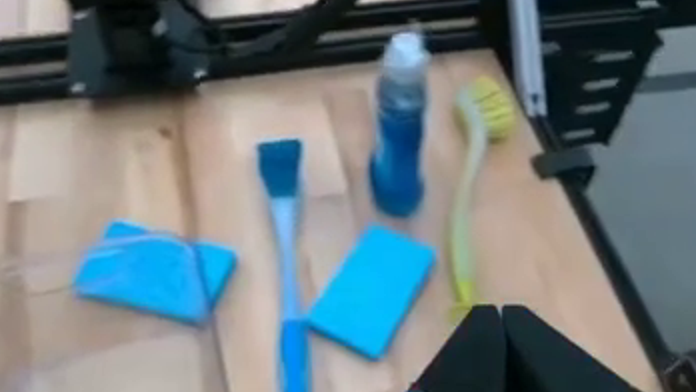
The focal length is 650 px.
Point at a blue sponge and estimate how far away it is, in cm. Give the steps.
Position in the image: (135, 273)
Edge pixels: (86, 254), (222, 289)
Span in the image = √((222 - 86)² + (289 - 254)²) = 140 px
Physical span ≈ 11.1 cm
Depth = focal length · physical span / span in the image = 650 · 11.1 / 140 = 51.5 cm
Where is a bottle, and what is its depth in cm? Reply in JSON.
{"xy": [403, 81], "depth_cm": 46.5}
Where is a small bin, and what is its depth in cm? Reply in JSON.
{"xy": [55, 379], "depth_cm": 45.4}
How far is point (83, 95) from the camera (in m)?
0.591
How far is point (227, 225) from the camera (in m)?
0.545
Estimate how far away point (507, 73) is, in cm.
69.7
